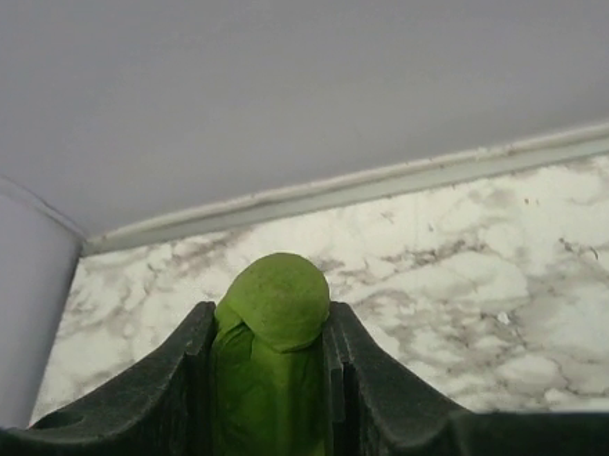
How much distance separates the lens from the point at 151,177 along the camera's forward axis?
0.676 metres

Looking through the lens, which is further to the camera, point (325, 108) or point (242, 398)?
point (325, 108)

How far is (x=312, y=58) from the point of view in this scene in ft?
1.581

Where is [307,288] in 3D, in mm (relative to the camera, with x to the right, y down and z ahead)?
(1, 14, 122)

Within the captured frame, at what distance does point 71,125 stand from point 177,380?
0.578m

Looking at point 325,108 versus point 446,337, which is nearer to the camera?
point 446,337

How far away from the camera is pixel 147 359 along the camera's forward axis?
0.327ft

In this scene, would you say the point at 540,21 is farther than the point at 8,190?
No

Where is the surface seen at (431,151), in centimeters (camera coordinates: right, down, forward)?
(13.2, -8.0, 57.4)

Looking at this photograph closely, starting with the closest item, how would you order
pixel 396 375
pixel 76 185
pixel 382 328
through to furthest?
pixel 396 375
pixel 382 328
pixel 76 185

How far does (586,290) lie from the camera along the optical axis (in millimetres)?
436

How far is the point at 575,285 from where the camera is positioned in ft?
1.450

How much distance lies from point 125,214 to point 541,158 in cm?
54.1

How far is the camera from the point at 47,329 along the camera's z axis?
76.5cm

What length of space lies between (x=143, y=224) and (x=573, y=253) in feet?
1.800

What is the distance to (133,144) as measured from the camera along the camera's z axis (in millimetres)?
619

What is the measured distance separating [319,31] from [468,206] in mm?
215

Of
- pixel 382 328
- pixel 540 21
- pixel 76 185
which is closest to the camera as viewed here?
pixel 540 21

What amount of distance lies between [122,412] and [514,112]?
507mm

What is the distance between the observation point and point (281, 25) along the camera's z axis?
1.488 ft

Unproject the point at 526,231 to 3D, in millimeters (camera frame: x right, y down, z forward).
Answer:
(197, 3, 484)

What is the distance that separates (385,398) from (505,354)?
0.400m

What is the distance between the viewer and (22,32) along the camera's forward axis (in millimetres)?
486
